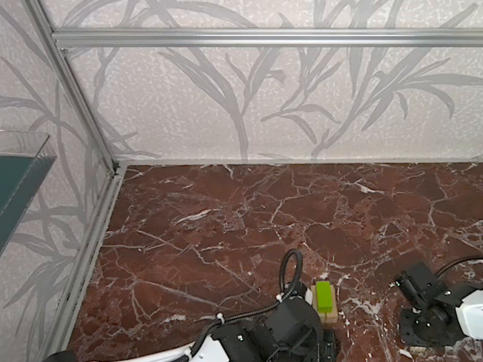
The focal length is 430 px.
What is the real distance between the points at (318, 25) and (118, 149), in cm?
67.3
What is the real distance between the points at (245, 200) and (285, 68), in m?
0.356
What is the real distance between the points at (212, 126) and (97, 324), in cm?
57.2
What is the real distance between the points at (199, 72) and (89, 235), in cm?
51.6
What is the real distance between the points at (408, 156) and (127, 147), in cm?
82.1
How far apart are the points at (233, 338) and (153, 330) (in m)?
0.401
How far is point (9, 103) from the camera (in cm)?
86.6
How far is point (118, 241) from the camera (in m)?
1.077
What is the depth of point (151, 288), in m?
0.993
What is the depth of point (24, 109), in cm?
91.2
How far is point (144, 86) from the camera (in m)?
1.089
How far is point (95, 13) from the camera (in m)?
0.941
